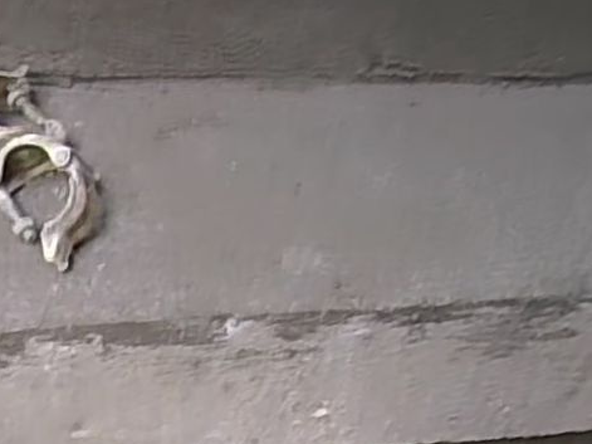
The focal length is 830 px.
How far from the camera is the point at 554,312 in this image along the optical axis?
687 mm

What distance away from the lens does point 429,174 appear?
73.9 cm

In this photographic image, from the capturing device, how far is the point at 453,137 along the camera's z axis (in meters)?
0.763

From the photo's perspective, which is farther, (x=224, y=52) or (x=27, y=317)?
(x=224, y=52)

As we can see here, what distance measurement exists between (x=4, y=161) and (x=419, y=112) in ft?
1.228

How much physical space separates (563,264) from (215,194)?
29.4 centimetres

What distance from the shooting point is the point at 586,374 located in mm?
749

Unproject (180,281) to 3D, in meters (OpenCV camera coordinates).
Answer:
(-0.091, 0.046, 0.648)

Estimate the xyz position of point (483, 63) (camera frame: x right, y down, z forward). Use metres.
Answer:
(0.179, -0.151, 0.798)

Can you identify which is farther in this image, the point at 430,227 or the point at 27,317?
the point at 430,227

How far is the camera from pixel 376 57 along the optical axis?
0.773m

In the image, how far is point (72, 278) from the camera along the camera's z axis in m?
0.638

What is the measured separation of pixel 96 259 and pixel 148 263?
0.136 ft

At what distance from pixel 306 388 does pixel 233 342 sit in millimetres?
86

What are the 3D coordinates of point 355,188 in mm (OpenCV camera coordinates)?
(51, -29, 723)

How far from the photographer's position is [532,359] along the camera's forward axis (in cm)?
72.5

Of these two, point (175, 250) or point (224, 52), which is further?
point (224, 52)

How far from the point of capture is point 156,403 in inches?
27.16

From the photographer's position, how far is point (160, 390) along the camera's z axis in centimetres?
68.0

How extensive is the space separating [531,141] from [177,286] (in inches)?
13.94

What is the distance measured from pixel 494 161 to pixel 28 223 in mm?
404
